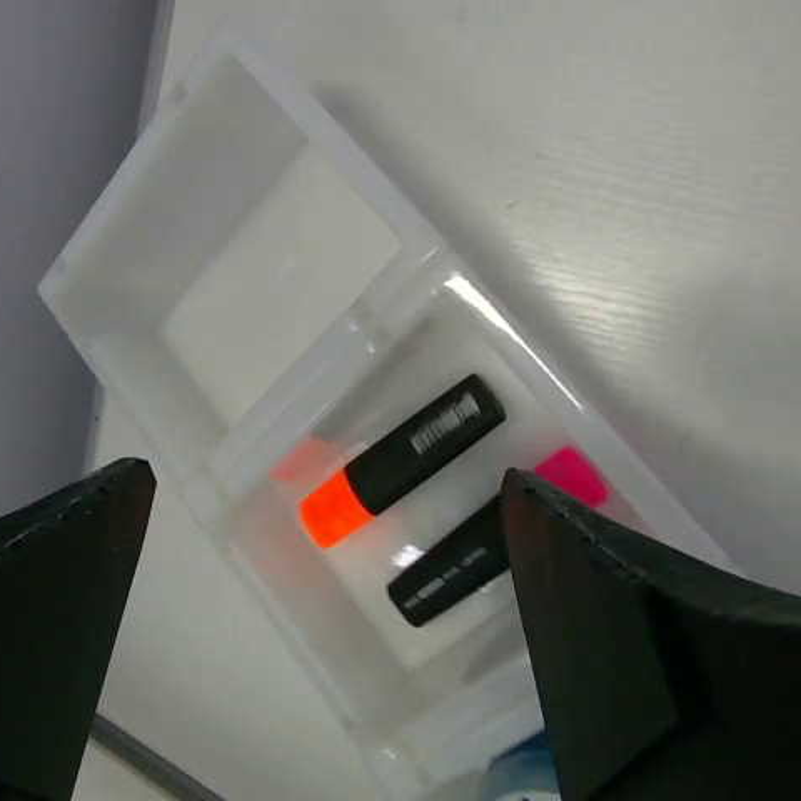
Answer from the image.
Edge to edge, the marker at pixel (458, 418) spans twenty-six millimetres.
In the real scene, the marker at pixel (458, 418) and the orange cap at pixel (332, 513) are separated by seventy-four millimetres, point to point.
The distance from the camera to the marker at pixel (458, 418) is two hundred seventy millimetres.
